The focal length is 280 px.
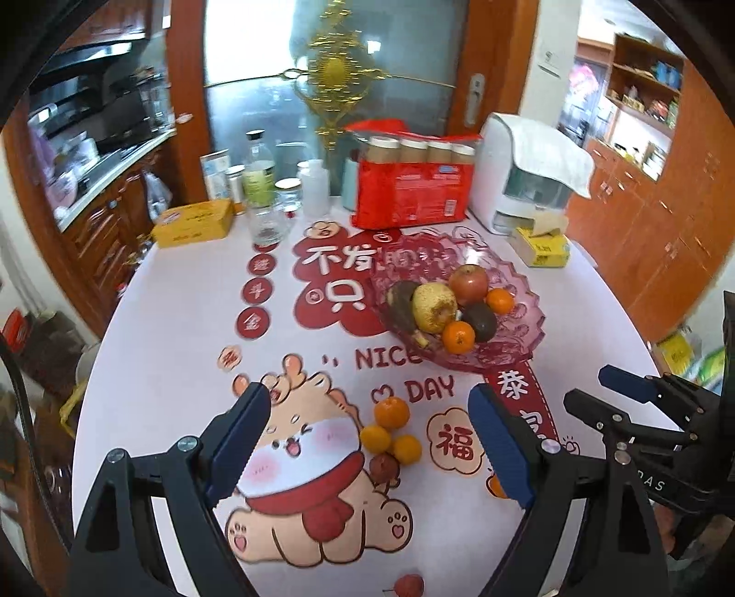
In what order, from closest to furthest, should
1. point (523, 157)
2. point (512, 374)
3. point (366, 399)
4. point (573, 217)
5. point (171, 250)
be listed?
point (366, 399), point (512, 374), point (523, 157), point (171, 250), point (573, 217)

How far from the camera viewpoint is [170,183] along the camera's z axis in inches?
60.50

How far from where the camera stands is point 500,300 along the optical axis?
400 millimetres

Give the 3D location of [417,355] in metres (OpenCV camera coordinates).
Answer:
(0.072, 0.062, 0.391)

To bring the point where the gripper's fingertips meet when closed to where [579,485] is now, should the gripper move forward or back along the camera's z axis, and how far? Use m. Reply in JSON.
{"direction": "back", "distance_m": 0.077}

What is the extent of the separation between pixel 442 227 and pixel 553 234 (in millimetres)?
281

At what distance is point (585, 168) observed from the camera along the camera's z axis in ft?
1.571

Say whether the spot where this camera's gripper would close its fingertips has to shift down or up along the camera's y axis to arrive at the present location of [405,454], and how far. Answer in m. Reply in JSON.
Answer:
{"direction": "down", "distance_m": 0.119}

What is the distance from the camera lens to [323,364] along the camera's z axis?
0.369 m

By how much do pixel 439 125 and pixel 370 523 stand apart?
81.6 cm

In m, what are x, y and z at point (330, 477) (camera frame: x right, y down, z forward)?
(-0.039, 0.184, 0.273)

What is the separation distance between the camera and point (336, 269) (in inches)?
19.50

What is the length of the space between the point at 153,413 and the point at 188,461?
1.113 feet

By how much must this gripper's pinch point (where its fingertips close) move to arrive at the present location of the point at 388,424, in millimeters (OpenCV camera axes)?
(25, 91, 166)

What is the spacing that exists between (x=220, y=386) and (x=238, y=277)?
0.699ft

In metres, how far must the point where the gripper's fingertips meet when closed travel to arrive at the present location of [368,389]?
0.230

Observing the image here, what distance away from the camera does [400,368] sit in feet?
1.231

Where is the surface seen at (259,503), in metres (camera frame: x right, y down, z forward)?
(-0.117, 0.211, 0.242)

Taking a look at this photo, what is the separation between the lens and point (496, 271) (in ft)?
1.494

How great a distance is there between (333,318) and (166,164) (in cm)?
201.3

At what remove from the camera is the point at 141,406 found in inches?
11.29

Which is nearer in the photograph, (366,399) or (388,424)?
(388,424)

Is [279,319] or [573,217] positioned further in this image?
[573,217]

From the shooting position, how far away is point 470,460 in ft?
0.966

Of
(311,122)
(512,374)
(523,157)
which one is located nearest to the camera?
(512,374)

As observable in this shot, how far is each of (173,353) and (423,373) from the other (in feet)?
1.206

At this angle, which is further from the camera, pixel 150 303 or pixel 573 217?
pixel 573 217
